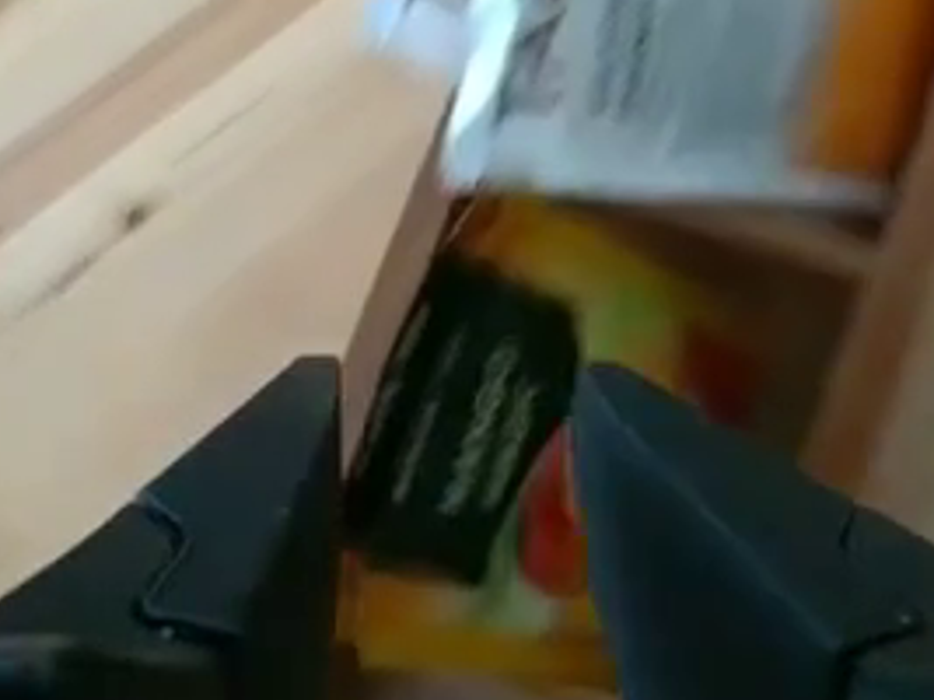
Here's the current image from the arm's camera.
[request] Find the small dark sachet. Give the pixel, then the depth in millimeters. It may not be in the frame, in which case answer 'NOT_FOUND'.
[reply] (460, 425), 162 mm
